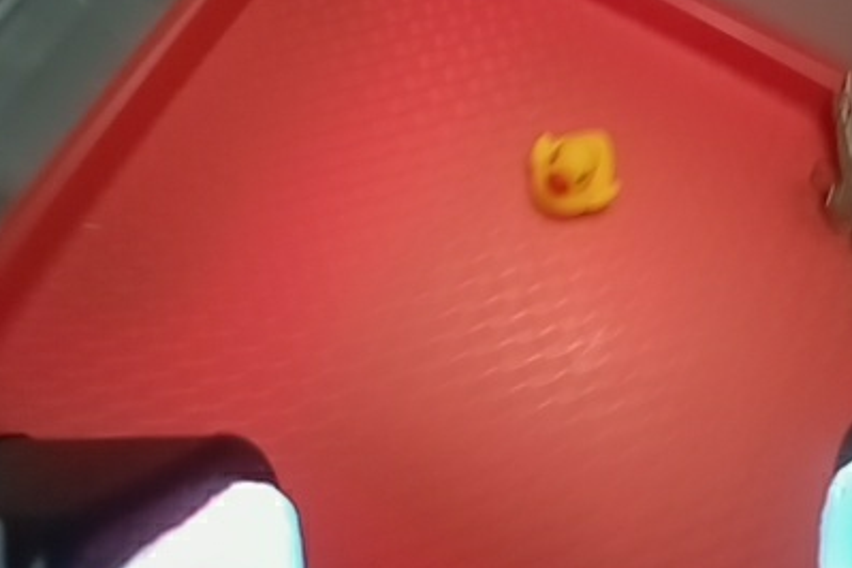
For a two-finger grasp, how wide is the yellow rubber duck at x=573, y=167?
Answer: 31 millimetres
Work out how far the red tray at x=549, y=438 is from the camera's viewpoint.
Answer: 248 millimetres
What's the distance between the grey sink basin at x=13, y=24 and the yellow rubber duck at x=573, y=167?
Answer: 243 millimetres
